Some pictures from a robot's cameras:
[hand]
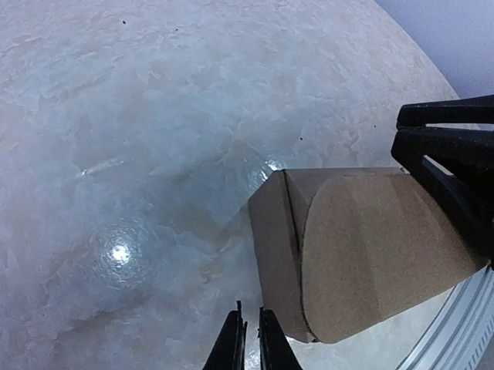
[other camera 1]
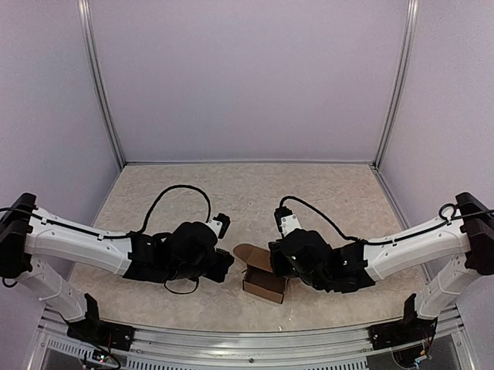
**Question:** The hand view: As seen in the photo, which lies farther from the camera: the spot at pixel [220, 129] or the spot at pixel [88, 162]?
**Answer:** spot at pixel [220, 129]

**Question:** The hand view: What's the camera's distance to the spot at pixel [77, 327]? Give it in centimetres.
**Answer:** 14.4

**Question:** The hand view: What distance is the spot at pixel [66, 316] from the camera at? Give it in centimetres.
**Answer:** 14.4

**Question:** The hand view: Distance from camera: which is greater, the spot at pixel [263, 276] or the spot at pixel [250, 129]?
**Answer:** spot at pixel [250, 129]

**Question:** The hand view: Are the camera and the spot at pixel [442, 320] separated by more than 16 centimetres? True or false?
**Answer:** True

